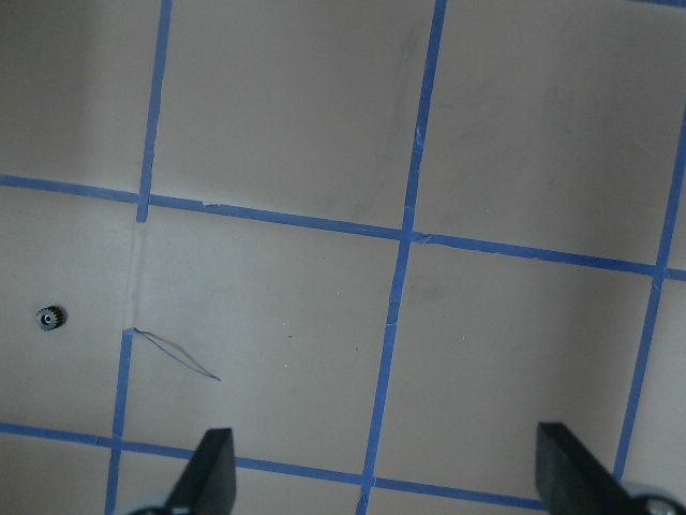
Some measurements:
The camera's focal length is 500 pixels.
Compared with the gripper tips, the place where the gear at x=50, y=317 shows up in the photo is higher.
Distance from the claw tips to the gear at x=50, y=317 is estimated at 42.2 cm.
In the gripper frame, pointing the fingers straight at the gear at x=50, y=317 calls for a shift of 29.0 cm to the left and 3.2 cm down.
